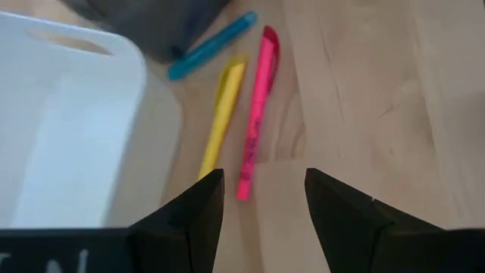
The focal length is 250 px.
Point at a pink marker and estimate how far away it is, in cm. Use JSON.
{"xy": [268, 61], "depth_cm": 19.4}
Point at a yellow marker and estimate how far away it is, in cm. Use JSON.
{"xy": [233, 72], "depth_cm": 19.4}
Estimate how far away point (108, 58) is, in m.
0.168
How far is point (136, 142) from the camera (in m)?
0.131
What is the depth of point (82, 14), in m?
0.140
